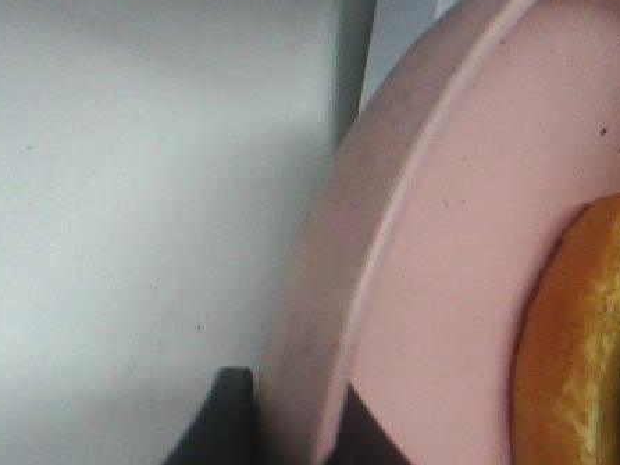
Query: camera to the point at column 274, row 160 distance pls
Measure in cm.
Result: about 24.0 centimeters
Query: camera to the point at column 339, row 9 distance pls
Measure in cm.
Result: about 25.8 centimeters
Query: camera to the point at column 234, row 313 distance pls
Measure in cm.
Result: about 22.9 centimeters
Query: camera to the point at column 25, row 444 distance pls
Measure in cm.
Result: about 18.3 centimeters
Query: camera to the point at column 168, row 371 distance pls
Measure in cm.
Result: about 21.2 centimeters
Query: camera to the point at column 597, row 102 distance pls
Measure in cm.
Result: about 16.9 centimeters
